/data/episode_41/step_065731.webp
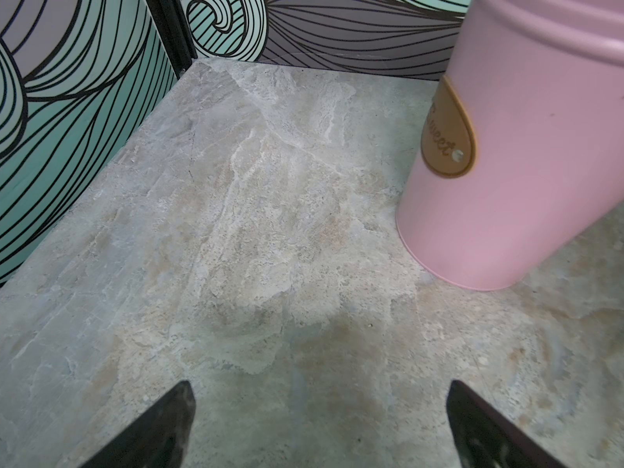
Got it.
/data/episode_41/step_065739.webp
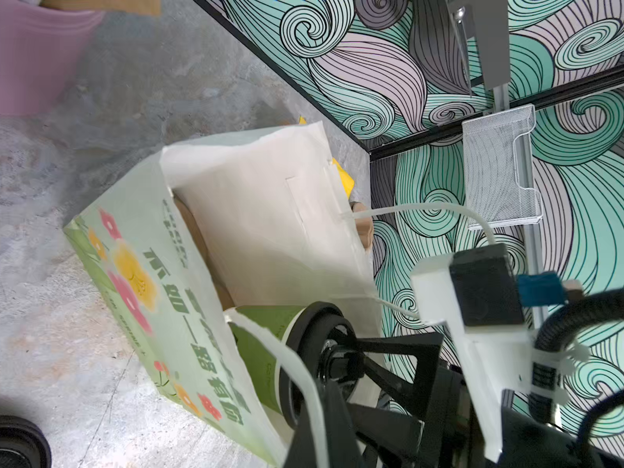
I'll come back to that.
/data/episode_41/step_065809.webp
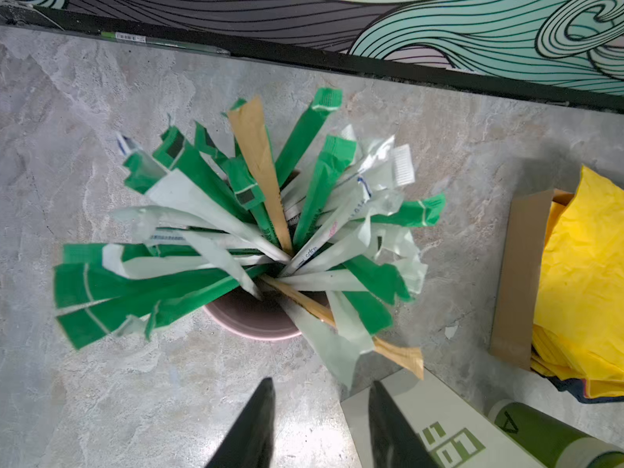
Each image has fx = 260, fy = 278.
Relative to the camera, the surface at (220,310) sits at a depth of 0.167 meters.
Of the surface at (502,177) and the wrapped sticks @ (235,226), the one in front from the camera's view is the wrapped sticks @ (235,226).
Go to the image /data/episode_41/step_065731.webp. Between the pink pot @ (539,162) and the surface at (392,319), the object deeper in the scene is the surface at (392,319).
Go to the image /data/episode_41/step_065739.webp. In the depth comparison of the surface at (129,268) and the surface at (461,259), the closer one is the surface at (461,259).
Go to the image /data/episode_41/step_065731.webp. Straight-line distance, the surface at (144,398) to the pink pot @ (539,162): 0.223 meters.
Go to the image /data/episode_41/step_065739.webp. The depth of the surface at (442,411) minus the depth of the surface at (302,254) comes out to -0.117 meters.
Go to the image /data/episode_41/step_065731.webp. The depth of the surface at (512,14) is 0.087 meters.
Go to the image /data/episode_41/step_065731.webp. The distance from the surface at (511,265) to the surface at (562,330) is 0.061 meters.
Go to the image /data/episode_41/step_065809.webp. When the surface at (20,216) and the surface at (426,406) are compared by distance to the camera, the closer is the surface at (426,406).
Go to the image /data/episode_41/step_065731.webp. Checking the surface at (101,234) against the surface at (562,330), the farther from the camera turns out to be the surface at (101,234).
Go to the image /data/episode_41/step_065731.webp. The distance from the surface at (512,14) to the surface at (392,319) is 0.147 meters.
